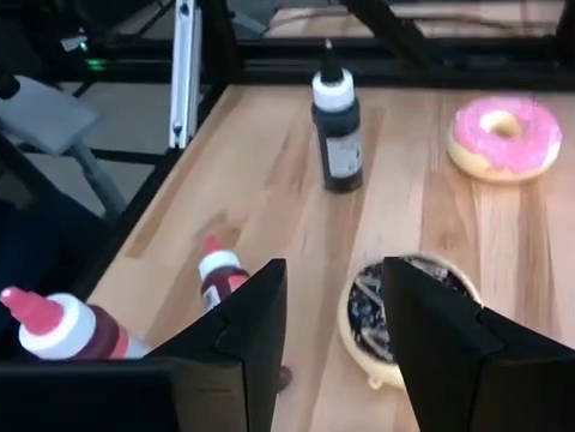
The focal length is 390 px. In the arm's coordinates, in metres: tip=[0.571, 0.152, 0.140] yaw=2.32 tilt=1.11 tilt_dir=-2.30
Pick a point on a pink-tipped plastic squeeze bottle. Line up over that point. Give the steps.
Pink-tipped plastic squeeze bottle: pixel (70, 330)
Going straight down, the gripper lands at: (378, 419)
Gap right in the image ≈ -0.127 m
Gap up in the image ≈ 0.017 m
Image right, in the arm's axes = (cos(yaw), sin(yaw)) = (cos(2.32), sin(2.32)) = (-0.681, 0.732)
Image up, in the arm's axes = (-sin(yaw), cos(yaw)) = (-0.732, -0.681)
Move = gap right × image right + gap up × image up = -0.127 × (-0.681, 0.732) + 0.017 × (-0.732, -0.681) = (0.074, -0.105) m
Goal = tip + move = (0.571, 0.152) + (0.074, -0.105) = (0.645, 0.047) m
Distance to move = √(0.074² + (-0.105)²) = 0.128 m
Lined up to begin with (within 0.02 m)? 0.128 ≥ 0.02, so no
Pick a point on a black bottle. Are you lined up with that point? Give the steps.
Black bottle: pixel (336, 108)
Going straight down, the gripper lands at: (378, 419)
Gap right in the image ≈ -0.001 m
Gap up in the image ≈ 0.165 m
Image right, in the arm's axes = (cos(yaw), sin(yaw)) = (cos(2.32), sin(2.32)) = (-0.681, 0.732)
Image up, in the arm's axes = (-sin(yaw), cos(yaw)) = (-0.732, -0.681)
Move = gap right × image right + gap up × image up = -0.001 × (-0.681, 0.732) + 0.165 × (-0.732, -0.681) = (-0.120, -0.113) m
Goal = tip + move = (0.571, 0.152) + (-0.120, -0.113) = (0.451, 0.039) m
Distance to move = √((-0.120)² + (-0.113)²) = 0.165 m
Lined up (within 0.02 m)? 0.165 ≥ 0.02, so no
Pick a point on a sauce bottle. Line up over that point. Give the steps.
Sauce bottle: pixel (224, 276)
Going straight down, the gripper lands at: (378, 419)
Gap right in the image ≈ -0.083 m
Gap up in the image ≈ 0.075 m
Image right, in the arm's axes = (cos(yaw), sin(yaw)) = (cos(2.32), sin(2.32)) = (-0.681, 0.732)
Image up, in the arm's axes = (-sin(yaw), cos(yaw)) = (-0.732, -0.681)
Move = gap right × image right + gap up × image up = -0.083 × (-0.681, 0.732) + 0.075 × (-0.732, -0.681) = (0.002, -0.112) m
Goal = tip + move = (0.571, 0.152) + (0.002, -0.112) = (0.573, 0.040) m
Distance to move = √(0.002² + (-0.112)²) = 0.112 m
Lined up to begin with (within 0.02 m)? 0.112 ≥ 0.02, so no
